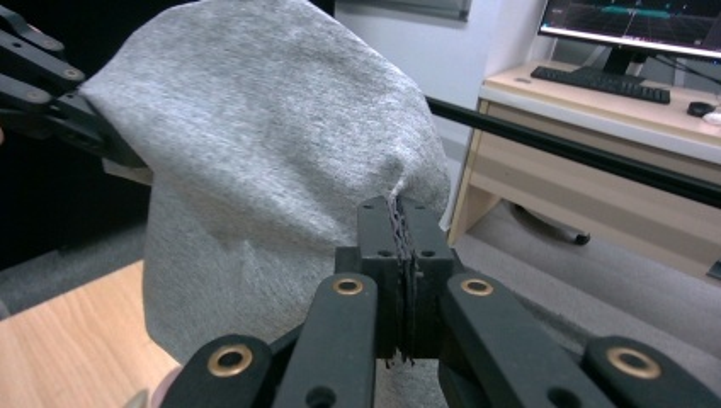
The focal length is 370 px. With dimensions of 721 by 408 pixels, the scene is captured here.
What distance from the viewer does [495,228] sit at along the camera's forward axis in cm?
179.1

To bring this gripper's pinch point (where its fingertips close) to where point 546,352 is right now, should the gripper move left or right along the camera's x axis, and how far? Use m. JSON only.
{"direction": "right", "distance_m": 0.018}

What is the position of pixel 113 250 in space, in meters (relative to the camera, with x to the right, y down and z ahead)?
(-0.990, 0.189, 1.473)

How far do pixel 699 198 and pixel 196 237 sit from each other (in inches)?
38.04

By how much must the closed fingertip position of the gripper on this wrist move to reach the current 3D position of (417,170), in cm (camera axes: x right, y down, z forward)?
(1.2, -1.8, 2.1)

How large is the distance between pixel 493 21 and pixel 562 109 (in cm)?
35.4

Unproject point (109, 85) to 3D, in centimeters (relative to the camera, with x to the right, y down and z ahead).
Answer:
(-11.4, -5.4, 16.7)

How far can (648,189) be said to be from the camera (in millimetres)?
1097

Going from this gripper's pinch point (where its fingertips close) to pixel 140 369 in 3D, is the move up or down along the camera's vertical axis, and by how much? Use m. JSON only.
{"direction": "down", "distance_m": 0.201}

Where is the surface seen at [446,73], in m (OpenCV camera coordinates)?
(0.316, -0.474, 1.346)

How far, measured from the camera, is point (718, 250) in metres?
1.046

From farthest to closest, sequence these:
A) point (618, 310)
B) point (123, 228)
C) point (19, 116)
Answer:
point (123, 228), point (618, 310), point (19, 116)

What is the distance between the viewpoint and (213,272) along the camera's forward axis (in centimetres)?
17.5

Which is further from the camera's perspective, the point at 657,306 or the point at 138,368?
the point at 657,306

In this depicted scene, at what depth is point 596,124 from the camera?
1092 millimetres

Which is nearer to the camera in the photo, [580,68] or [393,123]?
[393,123]

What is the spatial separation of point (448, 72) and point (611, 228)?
2.521ft

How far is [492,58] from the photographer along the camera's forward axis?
1256mm

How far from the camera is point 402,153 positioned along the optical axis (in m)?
0.132

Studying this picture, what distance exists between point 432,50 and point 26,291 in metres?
1.662

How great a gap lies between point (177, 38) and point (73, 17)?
4.134 ft

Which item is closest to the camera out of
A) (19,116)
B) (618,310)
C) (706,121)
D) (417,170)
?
(417,170)

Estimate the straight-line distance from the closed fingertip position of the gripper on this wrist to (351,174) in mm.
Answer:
30

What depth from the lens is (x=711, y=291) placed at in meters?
1.514

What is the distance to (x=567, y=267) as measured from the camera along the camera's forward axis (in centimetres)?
158.3

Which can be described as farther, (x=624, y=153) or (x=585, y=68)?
(x=585, y=68)

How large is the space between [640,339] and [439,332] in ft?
5.295
